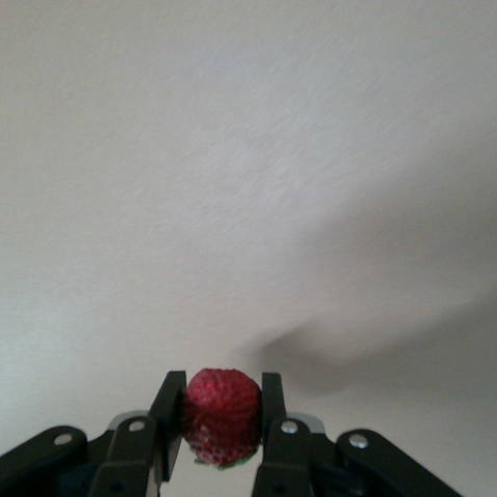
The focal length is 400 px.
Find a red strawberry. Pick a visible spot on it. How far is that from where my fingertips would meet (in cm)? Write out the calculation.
Where the fingertips would meet: at (225, 396), depth ≈ 16.4 cm
Red strawberry: at (221, 414), depth ≈ 13.0 cm
Forward = object depth - fingertip depth = 13.0 - 16.4 = -3.4 cm
Right of the fingertips ≈ 0.1 cm
Down from the fingertips ≈ -0.6 cm
Straight-line distance = √(forward² + right² + down²) = √((-3.4)² + 0.1² + (-0.6)²) = 3.5 cm
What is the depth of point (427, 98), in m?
0.158
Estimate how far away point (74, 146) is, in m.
0.213
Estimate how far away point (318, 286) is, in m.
0.183
